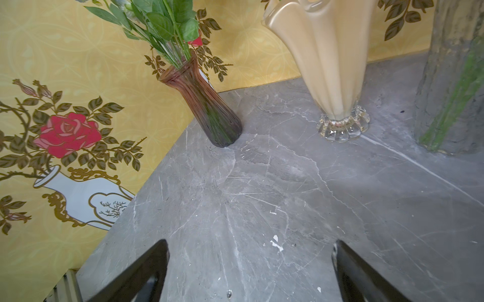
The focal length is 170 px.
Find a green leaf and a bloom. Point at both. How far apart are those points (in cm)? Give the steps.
Green leaf: pixel (160, 25), depth ≈ 29.5 cm
Bloom: pixel (69, 133), depth ≈ 47.5 cm
Gap in the image plane ≈ 38.1 cm
Depth gap = 47.5 - 29.5 = 18.0 cm
Straight-line distance = sqrt(gap in the image plane^2 + depth gap^2) = sqrt(38.1^2 + 18.0^2) = 42.1 cm
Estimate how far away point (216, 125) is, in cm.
43.6
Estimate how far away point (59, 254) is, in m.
0.47
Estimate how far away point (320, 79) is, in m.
0.25
